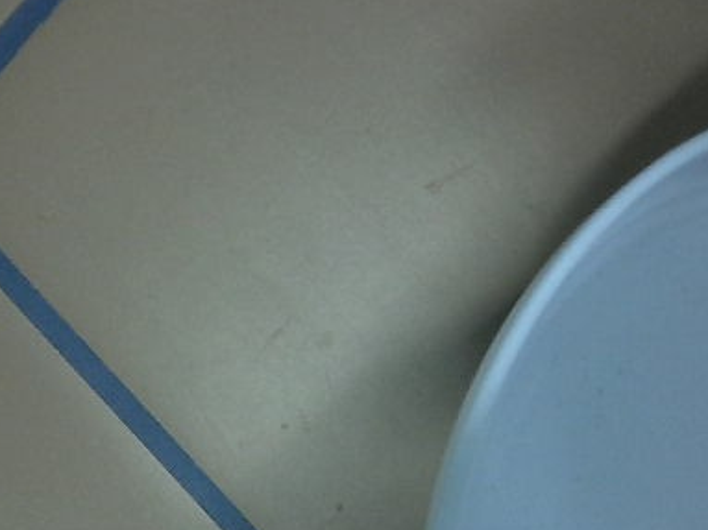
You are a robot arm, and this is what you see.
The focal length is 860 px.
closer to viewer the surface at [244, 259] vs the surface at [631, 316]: surface at [631, 316]
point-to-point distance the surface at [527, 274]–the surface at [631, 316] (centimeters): 7.0
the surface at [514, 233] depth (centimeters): 26.1
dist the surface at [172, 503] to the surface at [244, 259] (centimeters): 8.9
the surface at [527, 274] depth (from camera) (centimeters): 26.2
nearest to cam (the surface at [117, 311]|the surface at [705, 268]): surface at [705, 268]
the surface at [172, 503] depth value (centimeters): 29.0
